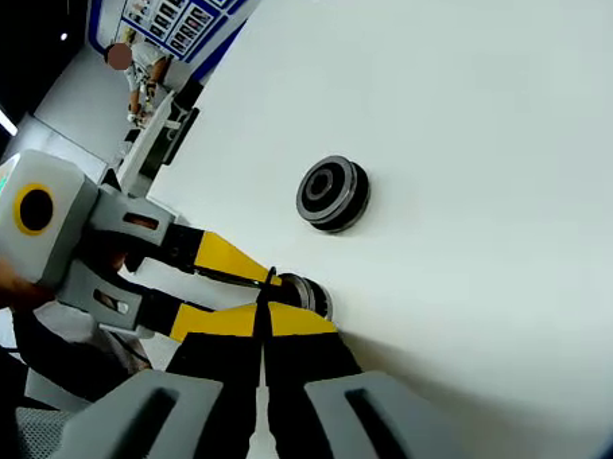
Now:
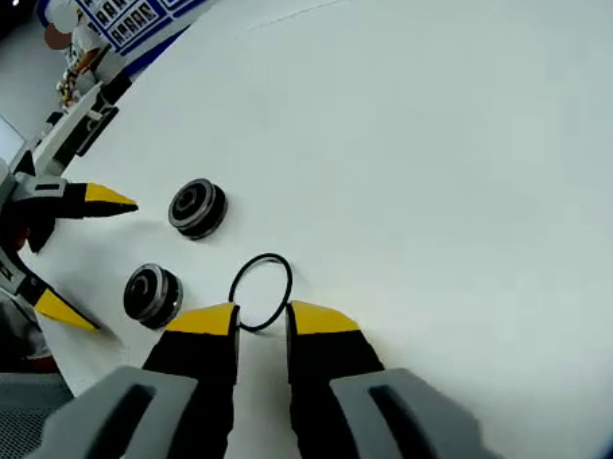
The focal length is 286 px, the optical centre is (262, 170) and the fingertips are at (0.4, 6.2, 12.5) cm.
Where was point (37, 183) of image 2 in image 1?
[124, 203]
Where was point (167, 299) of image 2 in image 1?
[318, 312]
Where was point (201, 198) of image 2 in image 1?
[339, 181]
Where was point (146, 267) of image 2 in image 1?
[285, 279]
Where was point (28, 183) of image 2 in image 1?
[111, 199]
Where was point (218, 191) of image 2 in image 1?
[359, 170]
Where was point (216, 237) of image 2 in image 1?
[361, 227]
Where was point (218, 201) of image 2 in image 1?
[361, 182]
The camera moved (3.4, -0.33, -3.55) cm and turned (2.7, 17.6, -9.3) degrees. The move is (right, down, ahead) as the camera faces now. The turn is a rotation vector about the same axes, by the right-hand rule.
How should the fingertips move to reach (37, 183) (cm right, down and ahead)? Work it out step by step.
In image 1: (124, 203)
Lens distortion: too large to triangulate
Estimated depth ≈ 20.1 cm
Right of the camera ≈ -20.6 cm
Down from the camera ≈ 1.2 cm
From the fingertips = (right, down, depth) - fingertips = (-20.6, 1.2, 20.1) - (0.4, 6.2, 12.5) = (-21.0, -5.0, 7.6) cm
Between the fingers? no
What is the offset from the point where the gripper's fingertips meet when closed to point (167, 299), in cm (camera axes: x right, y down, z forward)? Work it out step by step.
In image 1: (318, 312)
Lens distortion: too large to triangulate
Estimated depth ≈ 15.4 cm
Right of the camera ≈ -5.8 cm
Down from the camera ≈ 7.9 cm
From the fingertips = (right, down, depth) - fingertips = (-5.8, 7.9, 15.4) - (0.4, 6.2, 12.5) = (-6.2, 1.7, 2.9) cm
Between the fingers? no
